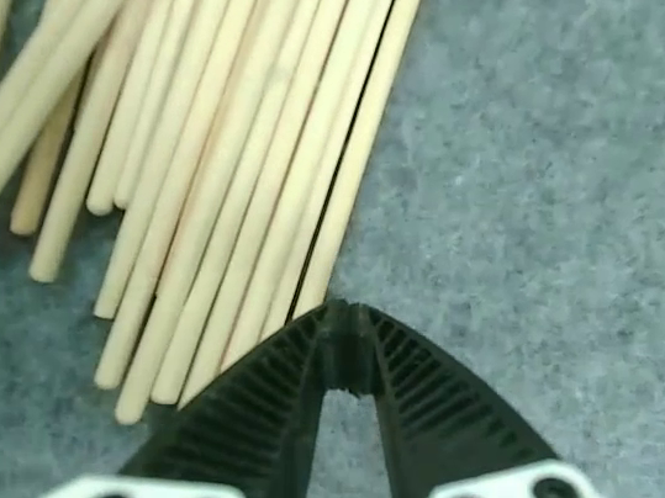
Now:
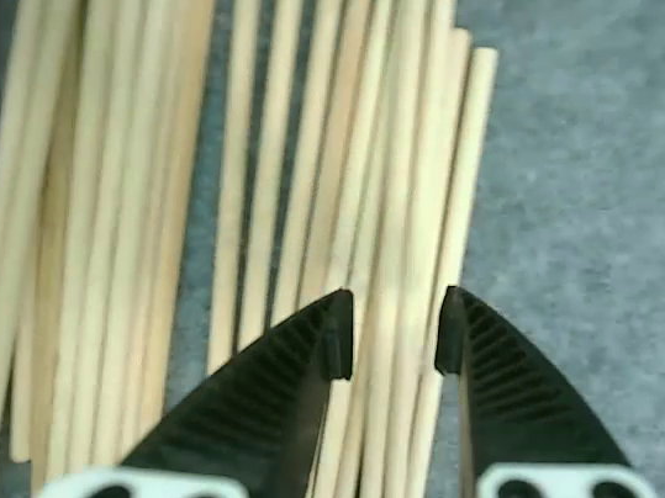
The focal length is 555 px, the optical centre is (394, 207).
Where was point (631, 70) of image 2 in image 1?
out of view
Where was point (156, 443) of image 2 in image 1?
on the gripper
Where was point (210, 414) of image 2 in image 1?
on the gripper
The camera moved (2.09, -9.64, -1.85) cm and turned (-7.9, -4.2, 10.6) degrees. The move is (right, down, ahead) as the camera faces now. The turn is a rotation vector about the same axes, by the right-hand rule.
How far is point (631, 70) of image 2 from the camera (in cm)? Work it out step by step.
Same point in image 1: out of view, so can't triangulate
Estimated depth ~ 14.8 cm
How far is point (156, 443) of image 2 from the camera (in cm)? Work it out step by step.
Same point in image 1: it moves with the camera, so can't triangulate
Estimated depth ~ 8.3 cm
